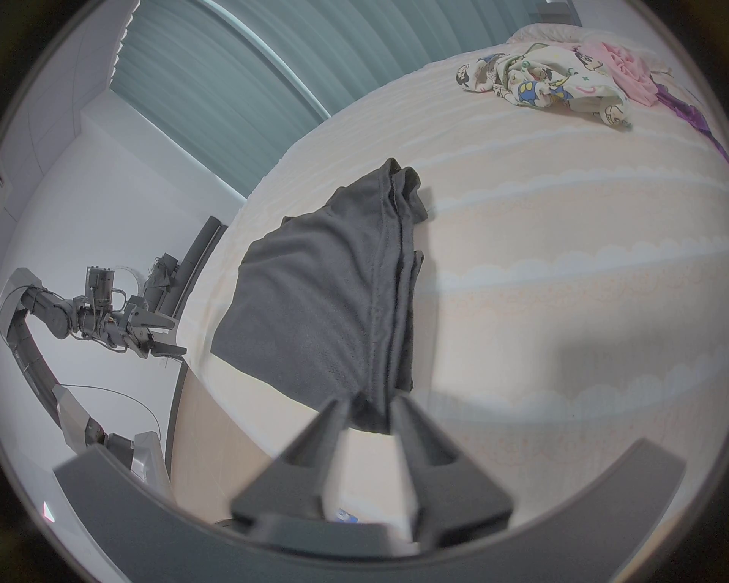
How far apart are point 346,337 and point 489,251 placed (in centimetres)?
11.6

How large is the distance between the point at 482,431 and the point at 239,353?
26.2 centimetres

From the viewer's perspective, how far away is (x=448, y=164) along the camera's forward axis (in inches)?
6.72

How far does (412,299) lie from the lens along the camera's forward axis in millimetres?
131

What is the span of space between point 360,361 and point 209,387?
29.6 cm

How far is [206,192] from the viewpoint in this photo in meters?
1.74

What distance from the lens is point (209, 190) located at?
1.77 m

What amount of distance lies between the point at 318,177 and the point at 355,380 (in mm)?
400

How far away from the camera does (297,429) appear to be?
132mm

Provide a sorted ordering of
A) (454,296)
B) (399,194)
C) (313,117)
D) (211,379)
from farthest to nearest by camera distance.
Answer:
(313,117)
(211,379)
(399,194)
(454,296)

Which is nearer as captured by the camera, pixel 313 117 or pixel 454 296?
pixel 454 296

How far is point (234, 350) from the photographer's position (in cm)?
23.1

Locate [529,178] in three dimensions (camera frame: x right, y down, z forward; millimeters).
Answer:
(132, -90, 113)

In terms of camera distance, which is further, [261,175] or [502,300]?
[261,175]

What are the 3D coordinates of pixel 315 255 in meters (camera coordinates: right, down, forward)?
(-0.051, -0.039, 0.205)

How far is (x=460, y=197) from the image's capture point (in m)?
0.14

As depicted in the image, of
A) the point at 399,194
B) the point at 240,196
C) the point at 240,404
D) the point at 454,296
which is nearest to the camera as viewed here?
the point at 454,296

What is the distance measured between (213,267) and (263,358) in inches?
24.75

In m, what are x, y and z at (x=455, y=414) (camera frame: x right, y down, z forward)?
(0.047, 0.062, 0.084)

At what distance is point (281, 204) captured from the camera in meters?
0.43

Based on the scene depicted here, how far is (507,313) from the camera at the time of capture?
0.09 m

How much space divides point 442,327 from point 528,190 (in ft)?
0.41

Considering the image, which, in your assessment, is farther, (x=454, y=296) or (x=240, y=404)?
(x=240, y=404)
